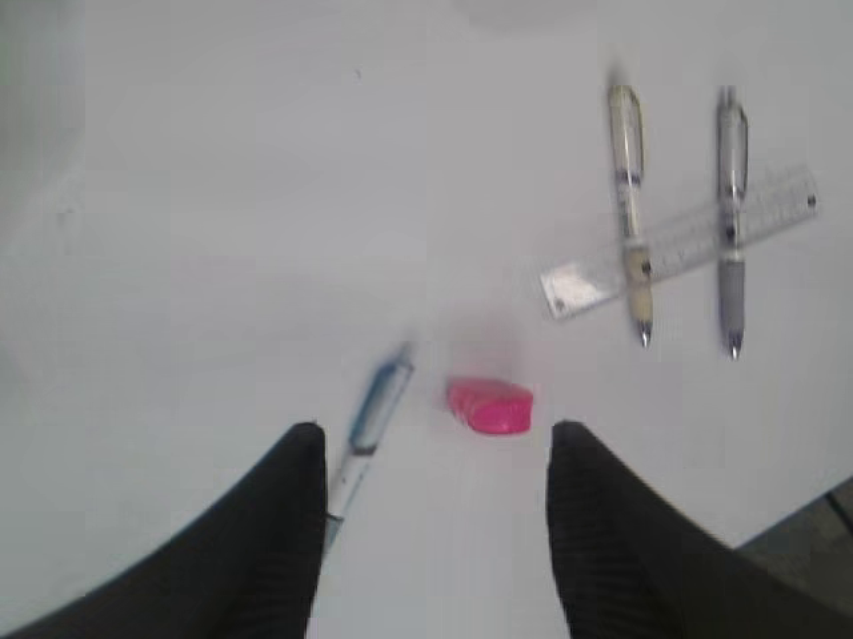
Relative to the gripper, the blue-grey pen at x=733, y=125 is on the right.
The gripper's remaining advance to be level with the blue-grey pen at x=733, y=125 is 24.5 centimeters.
